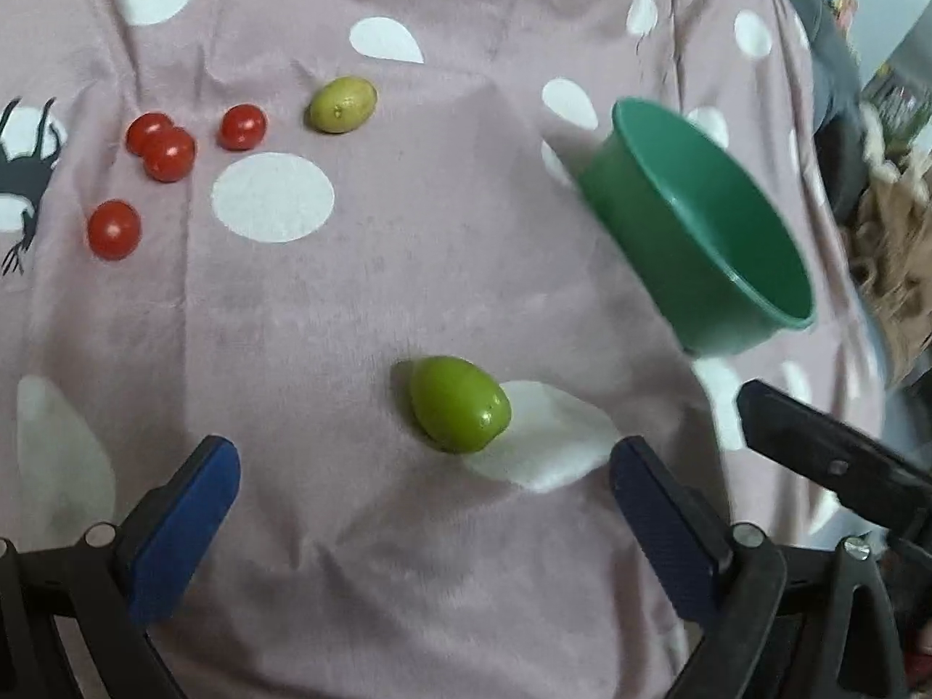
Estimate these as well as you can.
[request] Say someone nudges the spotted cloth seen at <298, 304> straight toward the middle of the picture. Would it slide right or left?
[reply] Right
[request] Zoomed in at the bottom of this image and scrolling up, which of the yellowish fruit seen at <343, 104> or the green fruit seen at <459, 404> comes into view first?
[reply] The green fruit
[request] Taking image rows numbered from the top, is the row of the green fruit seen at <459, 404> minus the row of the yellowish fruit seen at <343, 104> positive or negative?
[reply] Positive
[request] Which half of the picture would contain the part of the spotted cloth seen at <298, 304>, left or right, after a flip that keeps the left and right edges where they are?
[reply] Left
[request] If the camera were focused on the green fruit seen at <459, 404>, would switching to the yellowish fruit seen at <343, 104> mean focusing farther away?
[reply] Yes
